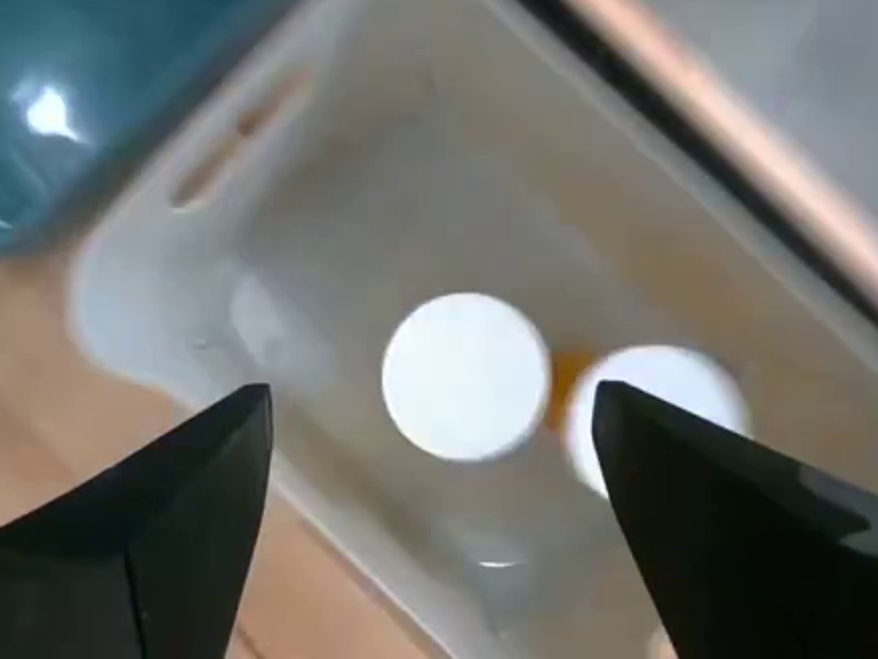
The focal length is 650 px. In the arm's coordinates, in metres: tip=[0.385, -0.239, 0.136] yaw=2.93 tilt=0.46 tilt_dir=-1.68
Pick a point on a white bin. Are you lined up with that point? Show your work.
White bin: pixel (413, 164)
Going straight down, the gripper lands at: (430, 388)
Error right in the image ~ -0.004 m
Error up in the image ~ 0.081 m
Image right, in the arm's axes = (cos(yaw), sin(yaw)) = (cos(2.93), sin(2.93)) = (-0.978, 0.210)
Image up, in the arm's axes = (-sin(yaw), cos(yaw)) = (-0.210, -0.978)
Move = error right * image right + error up * image up = -0.004 * (-0.978, 0.210) + 0.081 * (-0.210, -0.978) = (-0.013, -0.080) m
New position = tip + move = (0.385, -0.239) + (-0.013, -0.080) = (0.372, -0.319) m
Distance to move = sqrt((-0.013)**2 + (-0.080)**2) = 0.081 m
Lined up (within 0.02 m)? 0.081 >= 0.02, so no
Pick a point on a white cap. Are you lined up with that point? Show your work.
White cap: pixel (468, 355)
Going straight down, the gripper lands at: (430, 388)
Error right in the image ~ 0.010 m
Error up in the image ~ 0.009 m
Image right, in the arm's axes = (cos(yaw), sin(yaw)) = (cos(2.93), sin(2.93)) = (-0.978, 0.210)
Image up, in the arm's axes = (-sin(yaw), cos(yaw)) = (-0.210, -0.978)
Move = error right * image right + error up * image up = 0.010 * (-0.978, 0.210) + 0.009 * (-0.210, -0.978) = (-0.012, -0.007) m
New position = tip + move = (0.385, -0.239) + (-0.012, -0.007) = (0.373, -0.246) m
Distance to move = sqrt((-0.012)**2 + (-0.007)**2) = 0.014 m
Lined up (within 0.02 m)? 0.014 < 0.02, so yes
